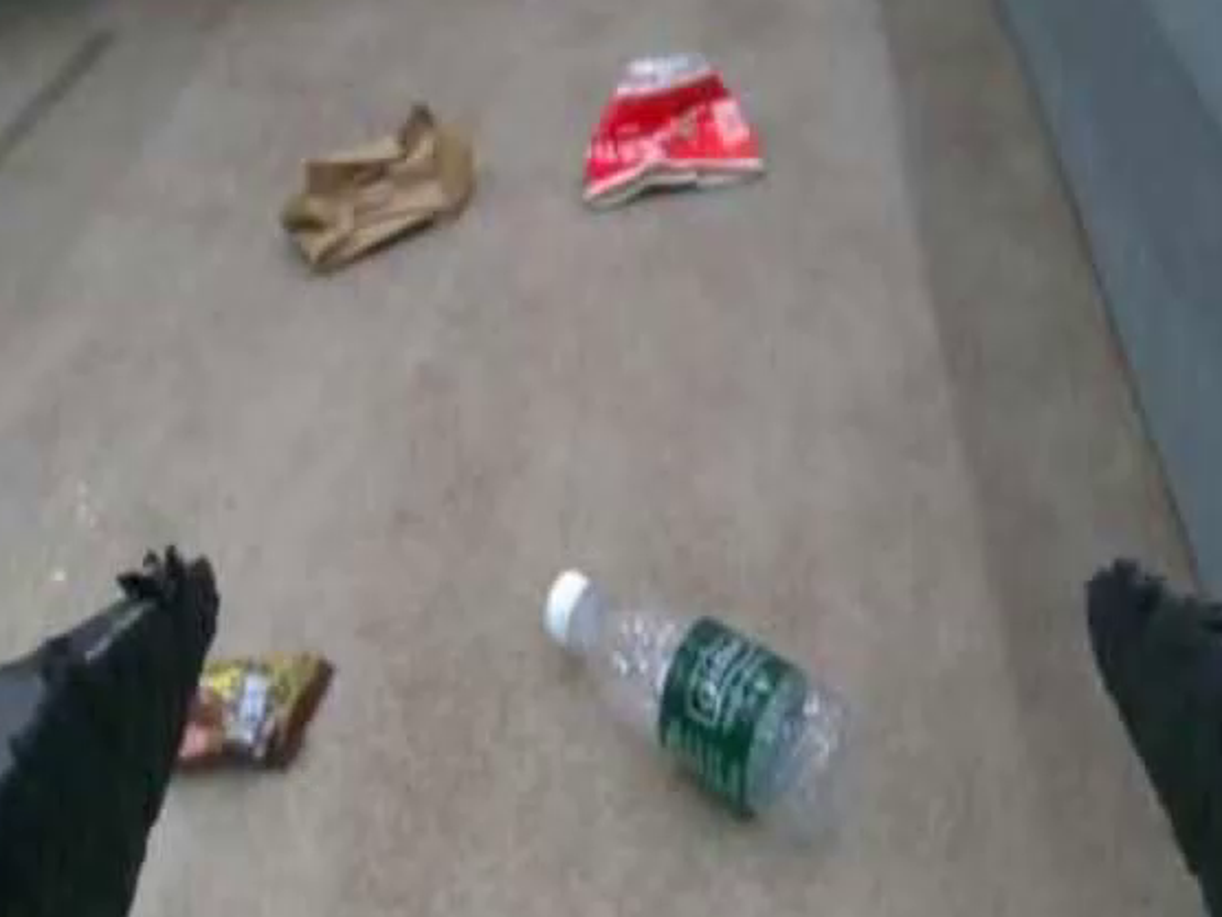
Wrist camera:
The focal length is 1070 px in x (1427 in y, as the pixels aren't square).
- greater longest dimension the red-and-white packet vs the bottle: the bottle
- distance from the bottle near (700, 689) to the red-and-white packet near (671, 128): 57.8 cm
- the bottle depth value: 53.6 cm
